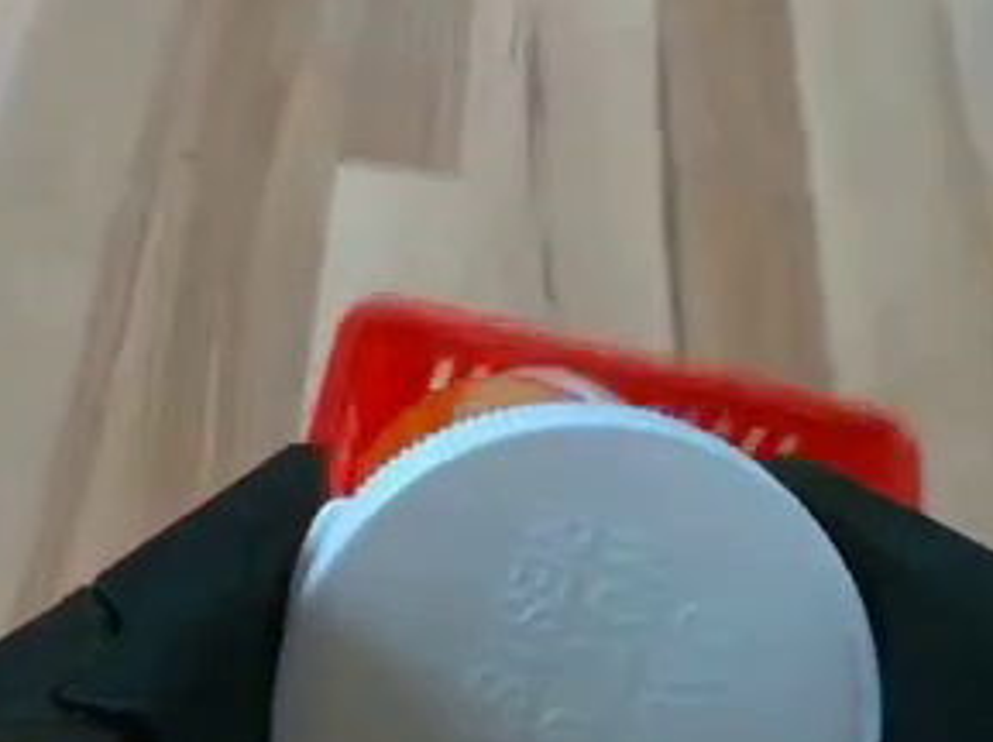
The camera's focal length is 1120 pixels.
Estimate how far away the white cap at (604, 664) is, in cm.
8.1
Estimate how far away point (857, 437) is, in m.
0.212
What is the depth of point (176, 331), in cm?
26.5
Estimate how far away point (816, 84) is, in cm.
33.1
